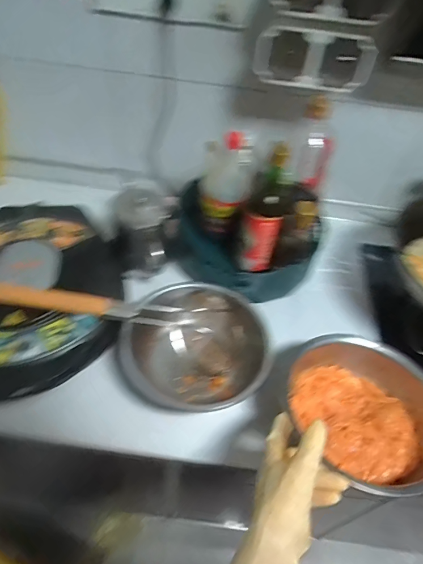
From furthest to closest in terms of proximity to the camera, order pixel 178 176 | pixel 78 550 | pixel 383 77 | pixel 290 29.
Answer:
pixel 78 550 > pixel 178 176 > pixel 383 77 > pixel 290 29

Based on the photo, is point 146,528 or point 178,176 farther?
point 146,528

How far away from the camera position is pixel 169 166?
838 mm

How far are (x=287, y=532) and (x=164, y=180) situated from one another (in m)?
0.697

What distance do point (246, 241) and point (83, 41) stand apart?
472 millimetres

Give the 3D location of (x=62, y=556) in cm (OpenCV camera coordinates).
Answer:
(-40.3, 74.0, 103.8)

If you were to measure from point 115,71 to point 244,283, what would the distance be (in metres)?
0.462

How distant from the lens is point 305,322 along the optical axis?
74.0 centimetres

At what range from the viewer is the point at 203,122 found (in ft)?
2.477

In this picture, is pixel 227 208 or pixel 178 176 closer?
pixel 227 208

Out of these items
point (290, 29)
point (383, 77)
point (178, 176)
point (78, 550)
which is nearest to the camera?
point (290, 29)

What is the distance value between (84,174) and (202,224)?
316mm

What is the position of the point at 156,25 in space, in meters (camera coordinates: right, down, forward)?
(-0.092, -0.427, 0.667)

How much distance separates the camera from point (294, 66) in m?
0.633

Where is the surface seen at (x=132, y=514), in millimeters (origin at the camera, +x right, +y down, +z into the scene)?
(-219, 649, 1080)

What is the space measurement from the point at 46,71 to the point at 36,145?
15.5 cm

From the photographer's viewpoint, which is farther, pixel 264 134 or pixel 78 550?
pixel 78 550

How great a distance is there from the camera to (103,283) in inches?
25.66

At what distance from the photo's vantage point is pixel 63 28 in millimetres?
714

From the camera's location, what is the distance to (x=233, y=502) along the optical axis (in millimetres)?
1086

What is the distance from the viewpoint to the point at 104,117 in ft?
2.644

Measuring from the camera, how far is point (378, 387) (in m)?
0.626

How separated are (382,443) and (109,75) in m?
0.771
